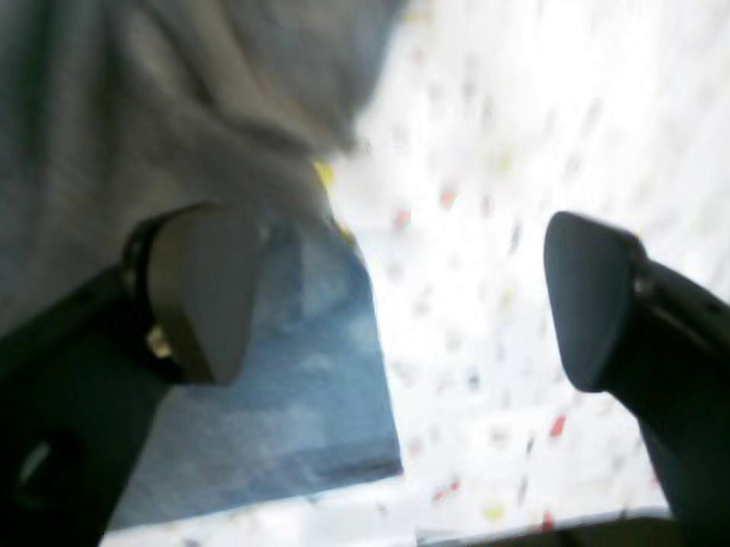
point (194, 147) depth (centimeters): 17
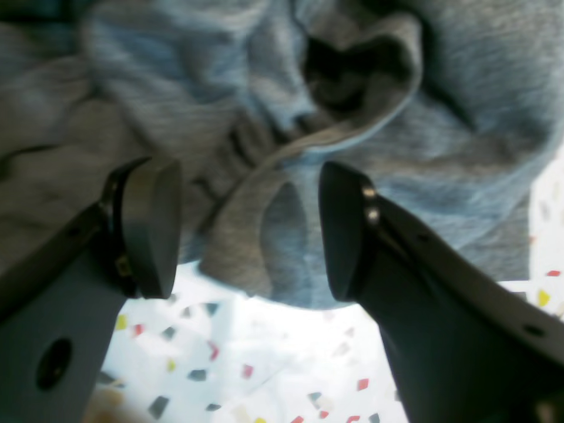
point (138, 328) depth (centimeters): 16
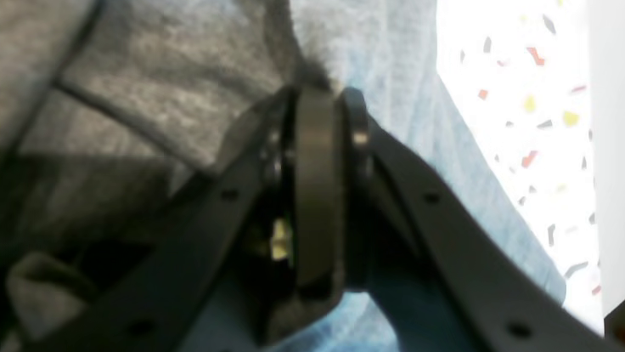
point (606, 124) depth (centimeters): 32
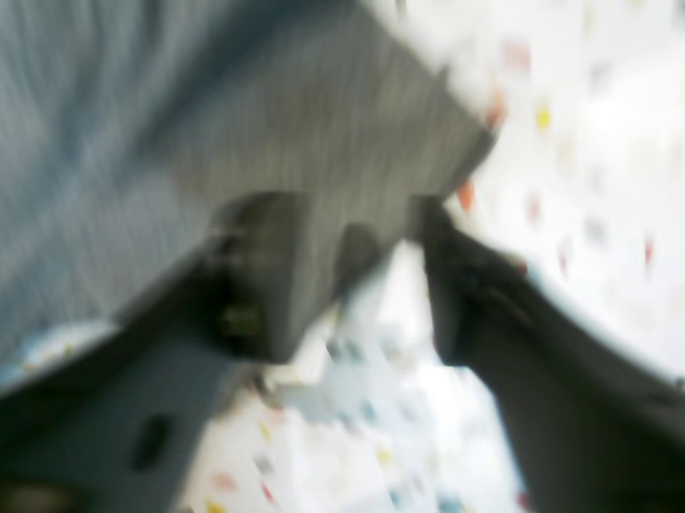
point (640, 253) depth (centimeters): 16
